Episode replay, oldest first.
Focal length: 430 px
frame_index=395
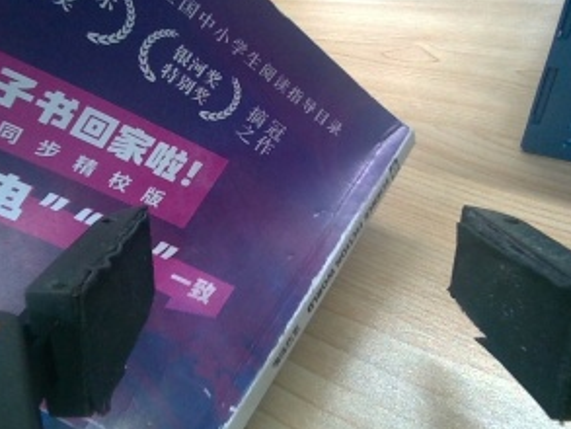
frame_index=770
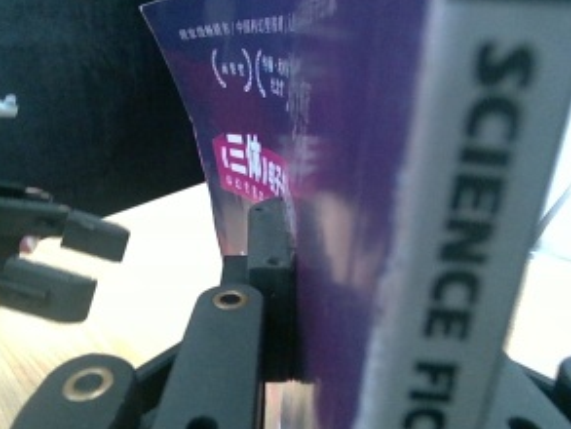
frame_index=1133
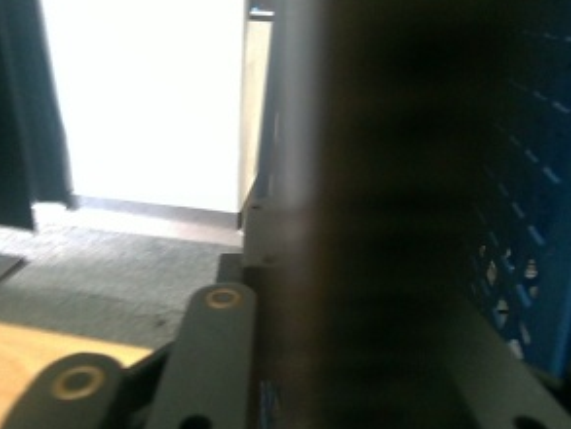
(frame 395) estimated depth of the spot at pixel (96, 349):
62 mm
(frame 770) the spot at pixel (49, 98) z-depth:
1130 mm
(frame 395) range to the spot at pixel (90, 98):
89 mm
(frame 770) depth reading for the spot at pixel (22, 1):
1009 mm
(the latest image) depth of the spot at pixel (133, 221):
1753 mm
